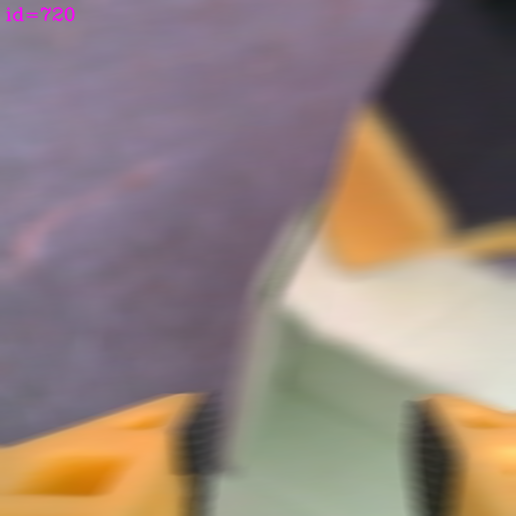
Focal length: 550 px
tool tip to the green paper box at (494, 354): 5.8 centimeters
